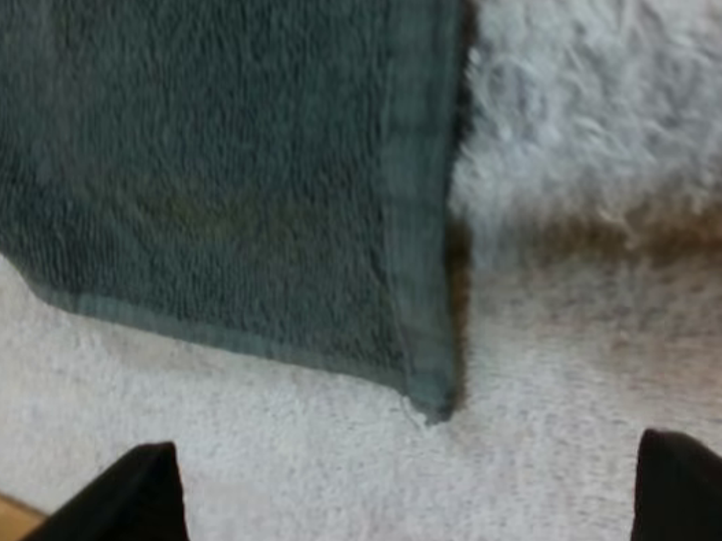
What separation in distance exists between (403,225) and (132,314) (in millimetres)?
111

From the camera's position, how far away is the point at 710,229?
14.5 centimetres

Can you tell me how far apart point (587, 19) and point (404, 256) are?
0.065 metres

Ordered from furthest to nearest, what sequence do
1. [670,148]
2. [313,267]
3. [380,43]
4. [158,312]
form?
1. [158,312]
2. [313,267]
3. [380,43]
4. [670,148]

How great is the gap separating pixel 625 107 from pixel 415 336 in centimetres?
7.2

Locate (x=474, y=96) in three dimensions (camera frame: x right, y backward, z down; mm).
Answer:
(23, -168, -35)

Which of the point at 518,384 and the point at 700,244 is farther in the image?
the point at 518,384

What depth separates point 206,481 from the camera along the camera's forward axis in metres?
0.272

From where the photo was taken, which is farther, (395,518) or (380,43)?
(395,518)

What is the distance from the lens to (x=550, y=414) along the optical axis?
0.177 m

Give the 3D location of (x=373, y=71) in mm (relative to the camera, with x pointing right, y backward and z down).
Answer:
(3, -181, -43)

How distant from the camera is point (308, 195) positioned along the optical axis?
204mm

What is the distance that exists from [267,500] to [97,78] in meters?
0.132

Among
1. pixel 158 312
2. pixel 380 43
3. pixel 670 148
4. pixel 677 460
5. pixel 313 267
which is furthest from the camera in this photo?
pixel 158 312

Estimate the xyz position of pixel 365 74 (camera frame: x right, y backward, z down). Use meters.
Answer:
(0.001, -0.183, -0.043)

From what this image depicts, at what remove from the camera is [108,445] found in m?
0.307

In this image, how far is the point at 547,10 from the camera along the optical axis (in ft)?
0.504

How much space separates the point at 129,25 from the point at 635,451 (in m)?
0.162

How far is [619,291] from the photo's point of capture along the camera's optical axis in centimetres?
15.9

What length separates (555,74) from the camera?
0.156 meters

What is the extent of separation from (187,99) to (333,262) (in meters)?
0.058

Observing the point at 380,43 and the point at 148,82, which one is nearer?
the point at 380,43

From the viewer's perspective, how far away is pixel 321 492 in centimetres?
23.5
